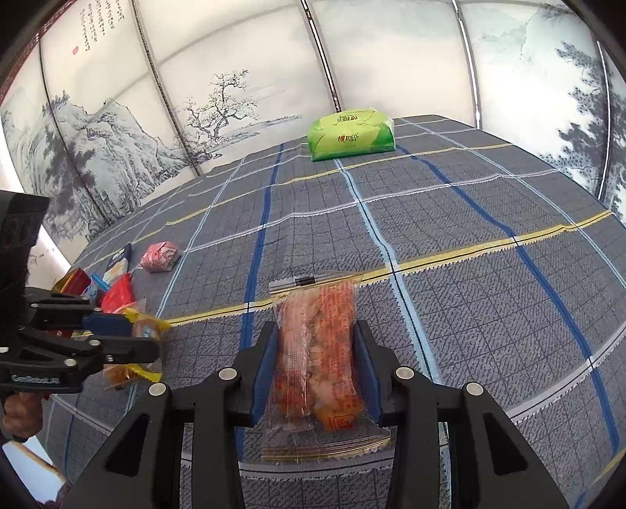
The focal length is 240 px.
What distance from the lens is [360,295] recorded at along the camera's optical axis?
14.9 cm

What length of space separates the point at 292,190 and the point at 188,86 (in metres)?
0.61

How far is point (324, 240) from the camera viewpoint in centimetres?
20.2

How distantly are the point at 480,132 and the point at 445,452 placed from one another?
0.53 m

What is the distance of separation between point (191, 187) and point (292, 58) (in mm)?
455

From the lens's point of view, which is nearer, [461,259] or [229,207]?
[461,259]

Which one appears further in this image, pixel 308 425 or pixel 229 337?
pixel 229 337

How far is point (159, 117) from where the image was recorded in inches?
21.72

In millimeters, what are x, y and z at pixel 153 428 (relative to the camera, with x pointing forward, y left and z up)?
(44, 45, -46)

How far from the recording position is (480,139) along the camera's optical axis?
0.31 meters

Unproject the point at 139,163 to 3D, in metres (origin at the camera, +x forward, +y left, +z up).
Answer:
(0.631, 0.618, 0.359)

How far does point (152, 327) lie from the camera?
0.487ft

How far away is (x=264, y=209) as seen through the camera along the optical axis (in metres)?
0.28

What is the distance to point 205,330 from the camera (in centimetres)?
16.1

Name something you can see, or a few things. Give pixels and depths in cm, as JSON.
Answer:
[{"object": "yellow wrapper", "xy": [150, 325], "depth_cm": 14.8}]

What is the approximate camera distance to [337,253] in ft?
0.60

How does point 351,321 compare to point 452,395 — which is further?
point 351,321

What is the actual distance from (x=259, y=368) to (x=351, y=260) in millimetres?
113
